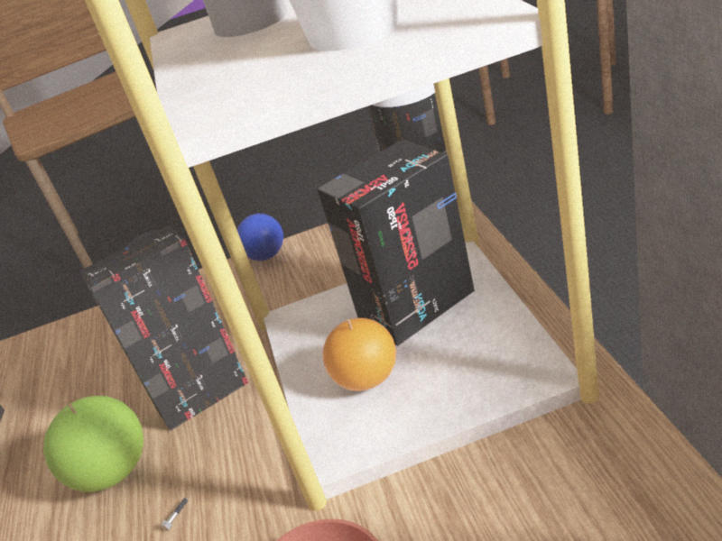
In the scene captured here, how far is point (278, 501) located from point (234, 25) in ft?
1.244

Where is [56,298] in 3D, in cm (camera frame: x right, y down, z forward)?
(-93.9, 8.5, 236.9)

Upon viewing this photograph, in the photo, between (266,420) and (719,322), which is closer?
(266,420)

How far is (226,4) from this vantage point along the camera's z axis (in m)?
0.569

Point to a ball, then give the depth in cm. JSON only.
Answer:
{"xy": [261, 236], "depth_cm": 90.0}

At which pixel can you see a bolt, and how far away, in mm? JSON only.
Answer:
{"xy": [173, 516], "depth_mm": 638}

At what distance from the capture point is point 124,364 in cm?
83.4

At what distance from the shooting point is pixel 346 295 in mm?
812

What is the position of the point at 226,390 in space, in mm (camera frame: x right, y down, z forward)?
(-131, 117, 747)

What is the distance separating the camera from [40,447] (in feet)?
2.483

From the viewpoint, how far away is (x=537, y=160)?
234.0 centimetres

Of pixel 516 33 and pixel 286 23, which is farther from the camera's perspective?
pixel 286 23

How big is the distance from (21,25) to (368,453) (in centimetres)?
220.5

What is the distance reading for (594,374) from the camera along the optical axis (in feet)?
2.030

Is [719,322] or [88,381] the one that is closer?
[88,381]

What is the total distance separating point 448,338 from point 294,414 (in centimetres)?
15.8

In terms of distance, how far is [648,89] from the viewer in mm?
966

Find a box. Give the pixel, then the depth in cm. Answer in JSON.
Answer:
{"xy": [400, 237], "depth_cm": 67.8}

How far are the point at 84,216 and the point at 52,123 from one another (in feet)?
1.896

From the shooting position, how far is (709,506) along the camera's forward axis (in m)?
0.536
